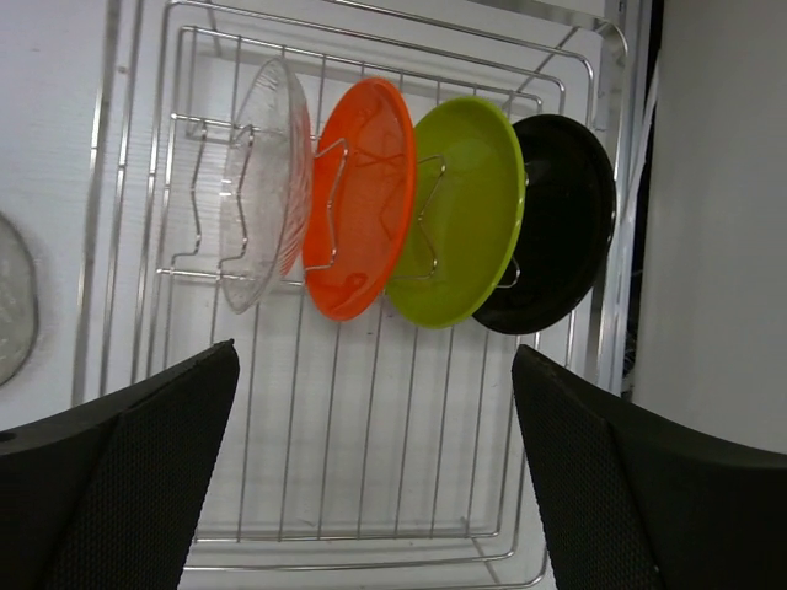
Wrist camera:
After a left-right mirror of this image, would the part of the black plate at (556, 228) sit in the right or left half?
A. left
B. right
A. left
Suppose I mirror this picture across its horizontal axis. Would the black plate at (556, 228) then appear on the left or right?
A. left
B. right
B. right
